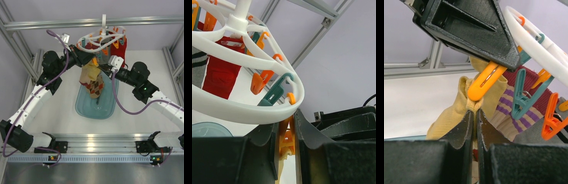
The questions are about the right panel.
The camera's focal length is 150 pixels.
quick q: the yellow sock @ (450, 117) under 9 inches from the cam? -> Yes.
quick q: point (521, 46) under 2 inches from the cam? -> No.
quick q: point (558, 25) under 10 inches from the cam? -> No.
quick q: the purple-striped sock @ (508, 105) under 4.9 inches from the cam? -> No.
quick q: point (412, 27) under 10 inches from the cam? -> No.
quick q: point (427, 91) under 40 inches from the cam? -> Yes.
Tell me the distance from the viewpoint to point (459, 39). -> Approx. 5.0 inches.
